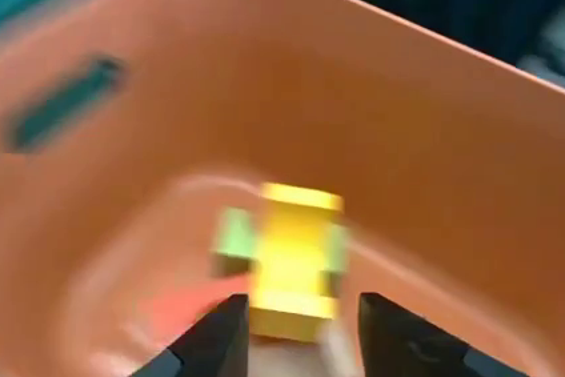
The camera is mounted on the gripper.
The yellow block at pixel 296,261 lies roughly three inches from the fingertips.
